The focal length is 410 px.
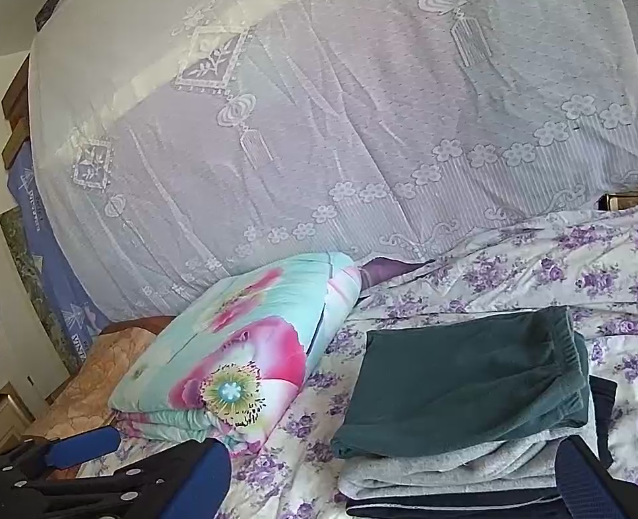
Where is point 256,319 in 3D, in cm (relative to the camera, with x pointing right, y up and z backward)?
(-10.2, -9.4, -65.3)

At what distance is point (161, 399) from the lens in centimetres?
59.1

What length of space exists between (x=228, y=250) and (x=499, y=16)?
2.360ft

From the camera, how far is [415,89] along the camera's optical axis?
1.996ft

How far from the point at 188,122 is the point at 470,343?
2.368 ft

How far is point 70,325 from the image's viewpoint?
55.36 inches

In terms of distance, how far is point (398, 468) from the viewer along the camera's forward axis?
0.315 metres

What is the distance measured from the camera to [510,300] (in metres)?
0.539

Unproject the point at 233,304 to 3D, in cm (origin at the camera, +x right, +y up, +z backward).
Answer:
(-16.2, -8.1, -75.3)

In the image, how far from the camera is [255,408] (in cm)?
51.9

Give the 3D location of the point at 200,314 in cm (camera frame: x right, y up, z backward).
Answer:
(-24.7, -10.6, -80.9)

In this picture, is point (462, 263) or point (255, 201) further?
point (255, 201)

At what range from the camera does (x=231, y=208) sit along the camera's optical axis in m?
0.861

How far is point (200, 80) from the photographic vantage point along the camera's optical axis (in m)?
0.759

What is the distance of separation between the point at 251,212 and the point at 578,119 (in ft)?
2.090

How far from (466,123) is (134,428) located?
31.47 inches

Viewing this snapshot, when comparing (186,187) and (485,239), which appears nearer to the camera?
(485,239)

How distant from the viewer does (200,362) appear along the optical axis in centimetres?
60.6

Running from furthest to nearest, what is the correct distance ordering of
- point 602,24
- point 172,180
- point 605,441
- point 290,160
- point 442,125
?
point 172,180 → point 290,160 → point 442,125 → point 602,24 → point 605,441

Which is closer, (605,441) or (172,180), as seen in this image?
(605,441)

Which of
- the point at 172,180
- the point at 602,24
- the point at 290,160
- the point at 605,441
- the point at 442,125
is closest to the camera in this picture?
the point at 605,441

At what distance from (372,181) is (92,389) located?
0.773m

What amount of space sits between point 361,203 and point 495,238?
254mm
